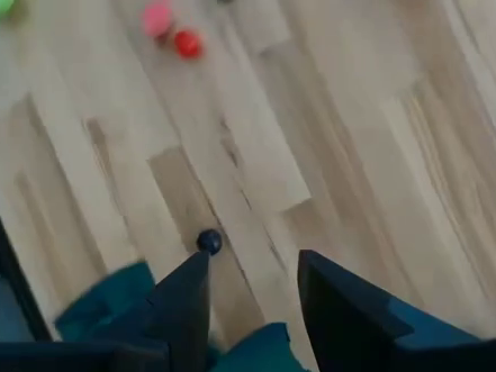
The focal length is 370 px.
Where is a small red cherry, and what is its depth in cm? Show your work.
Position in the image: (188, 41)
Opposite edges: (188, 29), (188, 59)
Apparent span = 59 − 29 = 30 px
Real span ≈ 2.7 cm
Depth = focal length × real span / apparent span = 370 × 2.7 / 30 = 33.3 cm
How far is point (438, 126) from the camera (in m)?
0.312
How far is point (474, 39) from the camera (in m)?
0.304
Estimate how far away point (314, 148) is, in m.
0.332
